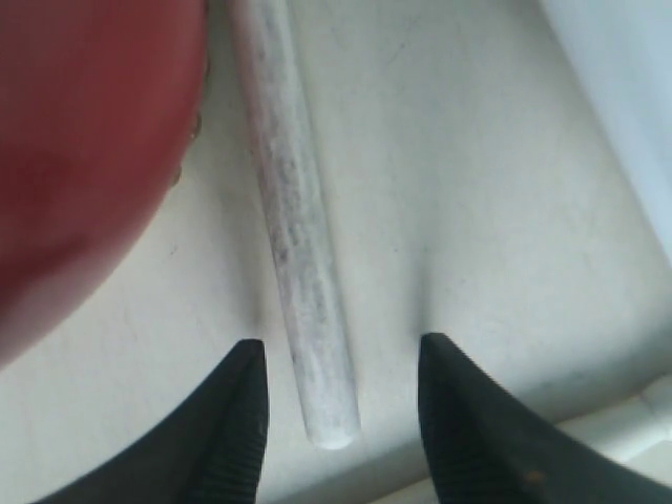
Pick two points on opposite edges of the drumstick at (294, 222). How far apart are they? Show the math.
Physical span ≈ 1.4 cm
Opposite edges: (267, 227), (326, 217)
Span in the image = √((326 - 267)² + (227 - 217)²) = 60 px
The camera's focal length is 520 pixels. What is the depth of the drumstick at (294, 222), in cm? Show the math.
Depth = focal length × physical span / span in the image = 520 × 1.4 / 60 = 12.1 cm
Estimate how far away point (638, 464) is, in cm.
13.3
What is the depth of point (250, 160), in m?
0.126
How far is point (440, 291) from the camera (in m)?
0.129
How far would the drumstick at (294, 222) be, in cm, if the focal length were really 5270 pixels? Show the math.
Depth = focal length × physical span / span in the image = 5270 × 1.4 / 60 = 123.0 cm
